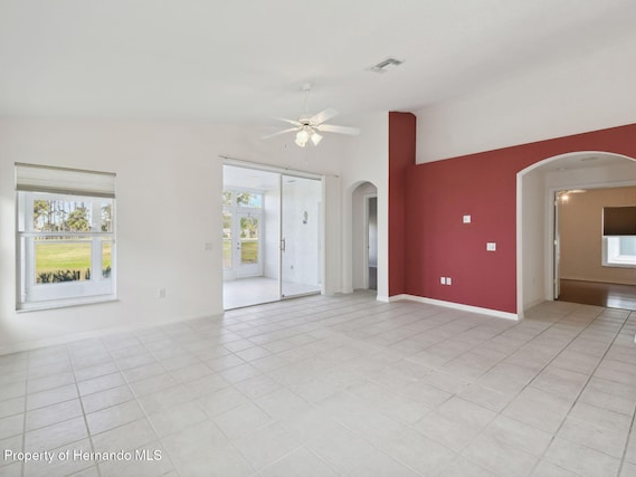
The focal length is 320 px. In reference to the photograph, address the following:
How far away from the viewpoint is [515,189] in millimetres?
4785

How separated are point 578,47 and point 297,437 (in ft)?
16.7

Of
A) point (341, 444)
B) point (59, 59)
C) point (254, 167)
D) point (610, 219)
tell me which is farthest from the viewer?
point (610, 219)

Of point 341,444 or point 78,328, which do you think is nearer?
point 341,444

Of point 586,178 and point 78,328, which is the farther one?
point 586,178

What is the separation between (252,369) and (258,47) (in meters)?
2.98

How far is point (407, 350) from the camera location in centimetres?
356

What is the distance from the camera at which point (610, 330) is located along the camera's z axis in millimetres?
4262

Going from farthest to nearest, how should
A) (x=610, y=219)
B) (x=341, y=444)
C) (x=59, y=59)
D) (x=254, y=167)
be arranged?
(x=610, y=219) > (x=254, y=167) > (x=59, y=59) > (x=341, y=444)

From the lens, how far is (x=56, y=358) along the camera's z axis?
3.37 meters

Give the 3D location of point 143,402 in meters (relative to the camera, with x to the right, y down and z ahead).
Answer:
(-1.35, 1.28, 2.48)

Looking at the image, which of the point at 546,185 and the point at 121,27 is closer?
the point at 121,27

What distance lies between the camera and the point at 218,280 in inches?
201

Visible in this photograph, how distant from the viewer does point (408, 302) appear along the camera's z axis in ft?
19.7

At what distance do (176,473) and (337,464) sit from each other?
88 centimetres

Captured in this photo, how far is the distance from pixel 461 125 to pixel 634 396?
446 centimetres

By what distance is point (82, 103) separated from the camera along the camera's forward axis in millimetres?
3358

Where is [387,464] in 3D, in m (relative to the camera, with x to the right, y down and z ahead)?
(0.39, 1.27, 1.81)

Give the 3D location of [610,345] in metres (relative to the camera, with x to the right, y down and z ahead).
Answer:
(3.35, 1.23, 3.69)

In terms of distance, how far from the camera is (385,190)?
6.01 metres

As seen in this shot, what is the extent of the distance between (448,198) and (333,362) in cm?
374

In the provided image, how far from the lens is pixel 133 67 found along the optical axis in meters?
2.79

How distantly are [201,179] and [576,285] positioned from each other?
886 centimetres
